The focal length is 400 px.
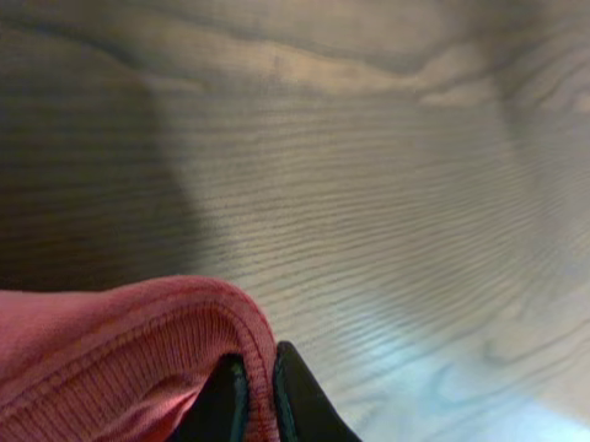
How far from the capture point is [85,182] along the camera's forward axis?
0.413ft

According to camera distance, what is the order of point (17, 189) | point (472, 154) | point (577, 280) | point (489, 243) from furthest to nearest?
point (577, 280) > point (489, 243) > point (472, 154) > point (17, 189)

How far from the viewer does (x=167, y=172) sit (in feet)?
0.471

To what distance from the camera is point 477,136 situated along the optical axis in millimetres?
277

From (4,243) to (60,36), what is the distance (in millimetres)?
66

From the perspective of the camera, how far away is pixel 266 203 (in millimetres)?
174

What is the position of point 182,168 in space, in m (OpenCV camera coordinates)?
(-0.042, -0.020, 0.147)

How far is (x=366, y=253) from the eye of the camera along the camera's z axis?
22.1cm

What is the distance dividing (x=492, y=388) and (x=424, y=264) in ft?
0.558

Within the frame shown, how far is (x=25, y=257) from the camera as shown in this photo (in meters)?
0.117

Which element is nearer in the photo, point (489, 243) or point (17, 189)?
point (17, 189)

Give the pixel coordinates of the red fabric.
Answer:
(49, 356)

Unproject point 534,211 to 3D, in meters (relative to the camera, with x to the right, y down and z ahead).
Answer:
(0.200, -0.008, 0.352)

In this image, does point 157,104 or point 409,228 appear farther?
point 409,228

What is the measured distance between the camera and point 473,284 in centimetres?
30.3

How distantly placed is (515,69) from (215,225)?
259 millimetres

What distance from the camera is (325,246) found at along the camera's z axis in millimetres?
200
